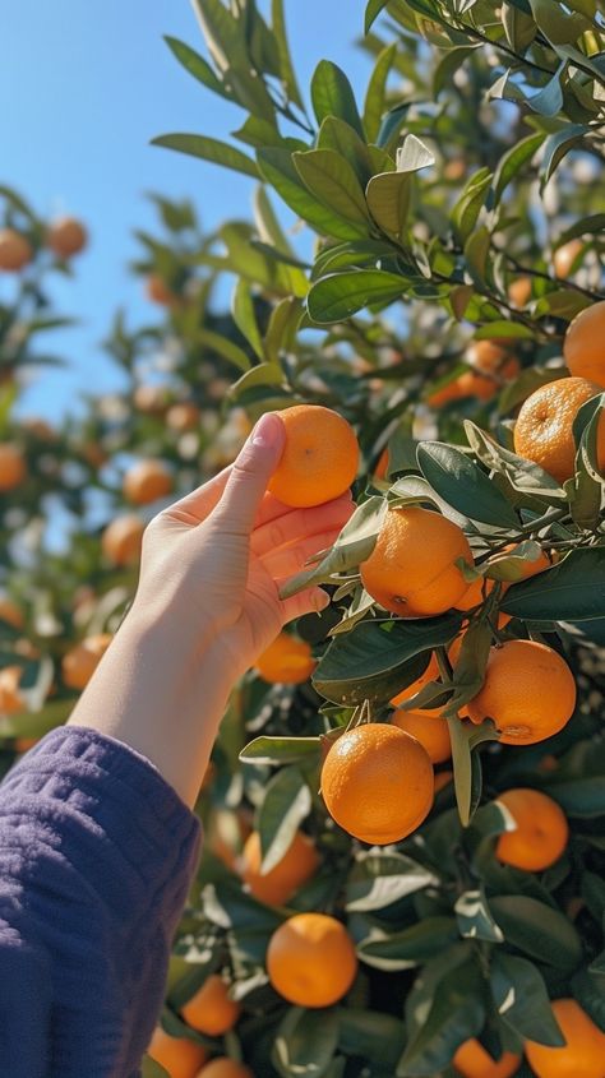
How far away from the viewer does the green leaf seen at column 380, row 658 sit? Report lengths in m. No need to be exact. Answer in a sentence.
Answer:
Measured from the camera, the green leaf seen at column 380, row 658 is 0.75 meters away.
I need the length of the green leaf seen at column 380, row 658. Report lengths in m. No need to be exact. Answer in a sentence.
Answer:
Along its longest axis, the green leaf seen at column 380, row 658 measures 0.08 meters.
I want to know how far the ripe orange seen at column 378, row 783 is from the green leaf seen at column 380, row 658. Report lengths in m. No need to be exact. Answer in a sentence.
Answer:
The green leaf seen at column 380, row 658 lies at a distance from the ripe orange seen at column 378, row 783 of about 0.06 meters.
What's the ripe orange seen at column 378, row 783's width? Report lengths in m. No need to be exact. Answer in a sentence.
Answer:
To grasp the ripe orange seen at column 378, row 783, the gripper must open about 0.06 meters.
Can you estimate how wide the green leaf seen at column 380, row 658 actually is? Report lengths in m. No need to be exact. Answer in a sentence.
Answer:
The breadth of the green leaf seen at column 380, row 658 is about 0.04 meters.
